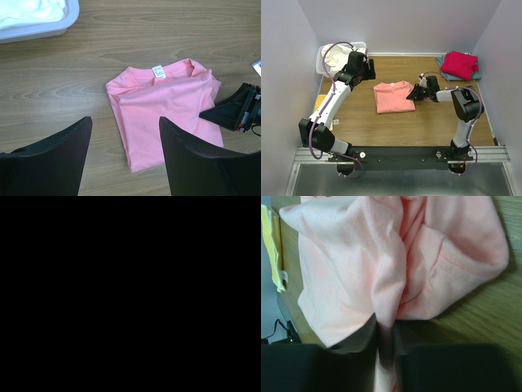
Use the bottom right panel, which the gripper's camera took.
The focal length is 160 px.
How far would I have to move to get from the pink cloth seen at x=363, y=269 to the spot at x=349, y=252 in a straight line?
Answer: 2.2 centimetres
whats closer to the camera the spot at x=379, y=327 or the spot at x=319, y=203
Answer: the spot at x=379, y=327
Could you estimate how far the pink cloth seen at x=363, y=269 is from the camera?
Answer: 12.6 centimetres
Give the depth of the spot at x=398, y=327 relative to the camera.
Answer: 10.6 centimetres
